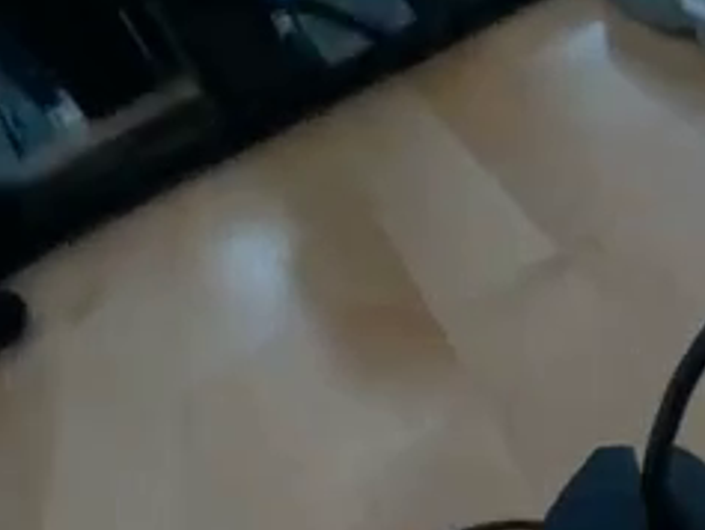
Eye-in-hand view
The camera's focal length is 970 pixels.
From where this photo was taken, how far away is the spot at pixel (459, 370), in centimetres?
26.7 cm
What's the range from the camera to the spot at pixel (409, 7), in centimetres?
49.7 cm
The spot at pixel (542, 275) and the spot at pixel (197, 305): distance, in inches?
5.8 in
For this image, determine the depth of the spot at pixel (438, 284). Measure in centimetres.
30.9 cm
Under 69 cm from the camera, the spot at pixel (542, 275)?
yes
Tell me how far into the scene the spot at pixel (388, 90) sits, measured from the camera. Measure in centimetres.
48.0 cm
